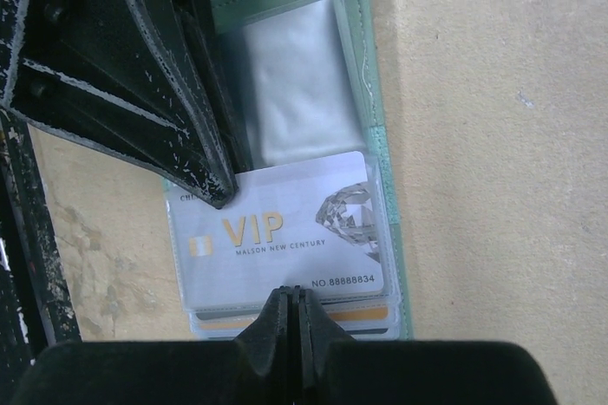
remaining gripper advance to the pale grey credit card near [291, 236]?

0.021 m along the approach axis.

